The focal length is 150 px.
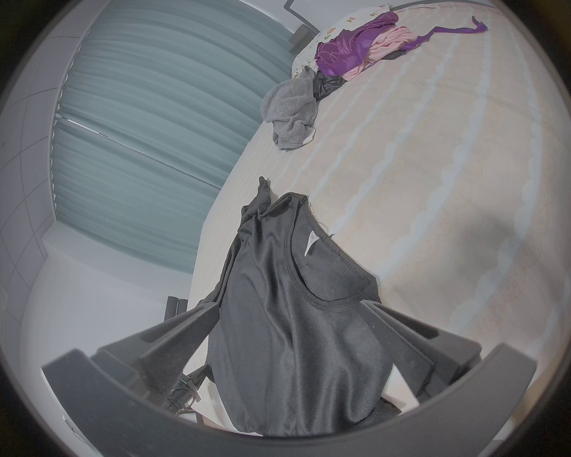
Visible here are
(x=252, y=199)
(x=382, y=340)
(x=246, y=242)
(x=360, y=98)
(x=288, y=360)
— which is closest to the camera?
(x=382, y=340)

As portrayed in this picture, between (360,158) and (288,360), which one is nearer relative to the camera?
(288,360)

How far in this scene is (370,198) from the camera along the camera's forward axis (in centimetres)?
15.8

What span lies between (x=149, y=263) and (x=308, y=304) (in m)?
2.781

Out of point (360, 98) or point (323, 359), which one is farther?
point (360, 98)

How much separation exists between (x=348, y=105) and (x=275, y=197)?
0.249m

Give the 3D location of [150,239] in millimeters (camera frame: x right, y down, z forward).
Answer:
(-1843, 150, 1690)

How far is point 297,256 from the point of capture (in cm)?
21.9

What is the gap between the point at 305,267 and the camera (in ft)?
0.655

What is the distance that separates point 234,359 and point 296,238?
10.54 inches

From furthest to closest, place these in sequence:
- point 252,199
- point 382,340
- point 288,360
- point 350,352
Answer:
point 252,199, point 288,360, point 350,352, point 382,340

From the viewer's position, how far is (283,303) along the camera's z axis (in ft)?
0.665

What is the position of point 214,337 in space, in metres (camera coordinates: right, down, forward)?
(-0.185, 0.285, 0.330)

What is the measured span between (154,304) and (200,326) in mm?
2813

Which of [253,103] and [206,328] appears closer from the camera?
[206,328]

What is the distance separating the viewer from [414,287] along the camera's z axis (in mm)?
97

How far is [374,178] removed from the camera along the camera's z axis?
0.160m

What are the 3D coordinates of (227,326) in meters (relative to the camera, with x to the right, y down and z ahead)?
(-0.132, 0.223, 0.303)

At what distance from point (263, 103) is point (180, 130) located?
1.281 metres

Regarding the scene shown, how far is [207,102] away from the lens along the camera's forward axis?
3.338 ft

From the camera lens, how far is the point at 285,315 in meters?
0.189

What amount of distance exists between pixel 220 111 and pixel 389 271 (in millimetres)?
1611

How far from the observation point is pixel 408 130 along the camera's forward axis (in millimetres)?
135
